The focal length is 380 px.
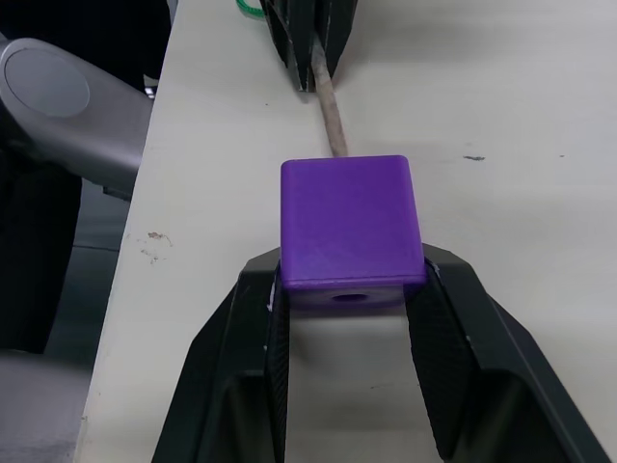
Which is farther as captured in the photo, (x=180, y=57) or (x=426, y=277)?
(x=180, y=57)

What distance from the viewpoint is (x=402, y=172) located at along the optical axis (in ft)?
0.268

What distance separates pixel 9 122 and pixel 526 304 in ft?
1.048

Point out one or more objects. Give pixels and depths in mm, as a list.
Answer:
- purple block (349, 222): 77 mm

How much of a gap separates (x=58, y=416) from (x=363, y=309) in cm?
23.5

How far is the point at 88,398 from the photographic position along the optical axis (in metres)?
0.089

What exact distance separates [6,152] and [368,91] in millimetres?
278

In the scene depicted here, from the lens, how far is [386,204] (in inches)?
3.08

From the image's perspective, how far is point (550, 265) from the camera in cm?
10.0

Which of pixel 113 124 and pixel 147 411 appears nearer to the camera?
pixel 147 411

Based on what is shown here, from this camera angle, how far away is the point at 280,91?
127mm

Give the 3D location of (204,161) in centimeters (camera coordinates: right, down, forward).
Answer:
(-3.2, -2.1, 11.6)

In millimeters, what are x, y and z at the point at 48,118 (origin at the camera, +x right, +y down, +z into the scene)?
(-184, -79, 263)

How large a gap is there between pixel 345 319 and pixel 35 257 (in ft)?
0.976

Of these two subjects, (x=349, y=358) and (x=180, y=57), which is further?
(x=180, y=57)

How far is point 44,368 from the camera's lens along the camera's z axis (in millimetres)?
241

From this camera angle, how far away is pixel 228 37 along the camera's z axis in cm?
13.7

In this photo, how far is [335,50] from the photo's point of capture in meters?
0.114
